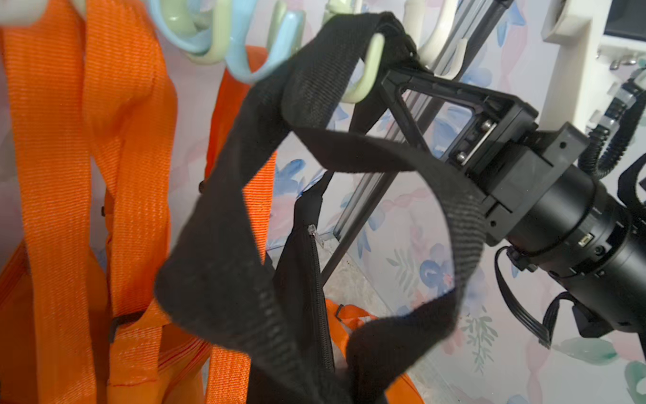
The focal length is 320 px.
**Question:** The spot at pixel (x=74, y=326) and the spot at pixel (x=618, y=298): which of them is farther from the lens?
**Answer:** spot at pixel (x=74, y=326)

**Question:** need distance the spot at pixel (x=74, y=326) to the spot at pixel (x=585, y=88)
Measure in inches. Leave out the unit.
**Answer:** 12.1

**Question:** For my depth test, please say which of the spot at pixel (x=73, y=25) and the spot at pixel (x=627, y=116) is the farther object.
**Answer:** spot at pixel (x=627, y=116)

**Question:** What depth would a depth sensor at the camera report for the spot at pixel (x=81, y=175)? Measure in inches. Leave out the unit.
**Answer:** 6.7

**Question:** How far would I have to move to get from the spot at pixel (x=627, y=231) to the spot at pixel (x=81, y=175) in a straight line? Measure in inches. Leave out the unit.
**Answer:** 11.3

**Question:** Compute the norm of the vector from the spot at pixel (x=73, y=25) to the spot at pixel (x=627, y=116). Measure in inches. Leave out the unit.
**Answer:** 11.5

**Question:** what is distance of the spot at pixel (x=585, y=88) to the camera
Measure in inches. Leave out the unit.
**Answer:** 6.3

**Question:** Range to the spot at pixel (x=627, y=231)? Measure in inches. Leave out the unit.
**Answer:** 6.2

